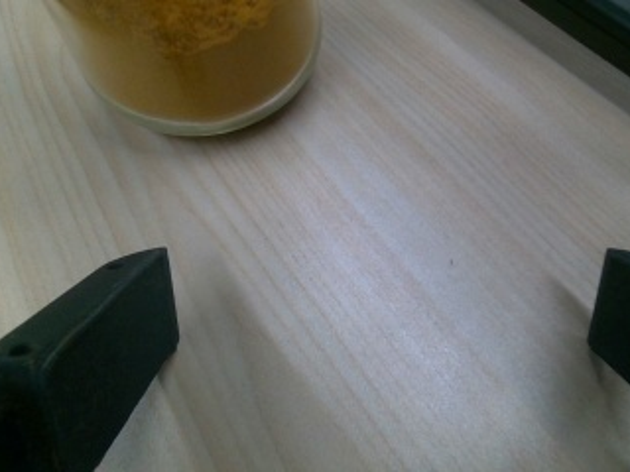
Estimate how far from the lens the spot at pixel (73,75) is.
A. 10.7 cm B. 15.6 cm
B
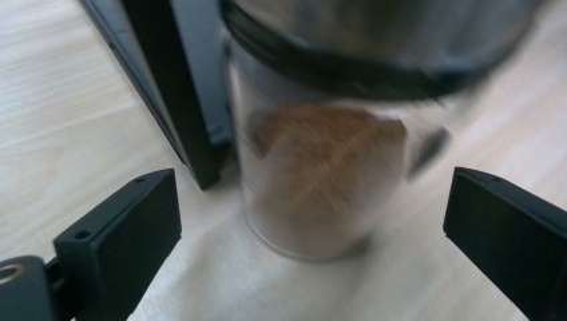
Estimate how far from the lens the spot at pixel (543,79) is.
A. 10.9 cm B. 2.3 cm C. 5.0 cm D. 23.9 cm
D
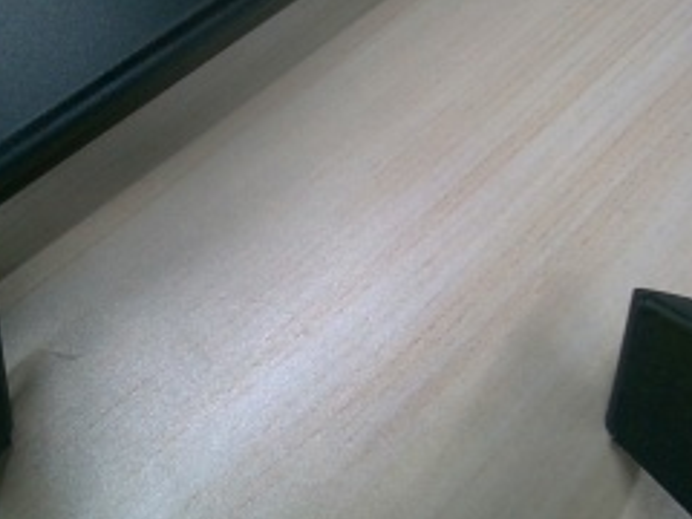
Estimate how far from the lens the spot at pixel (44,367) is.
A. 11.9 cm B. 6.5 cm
A
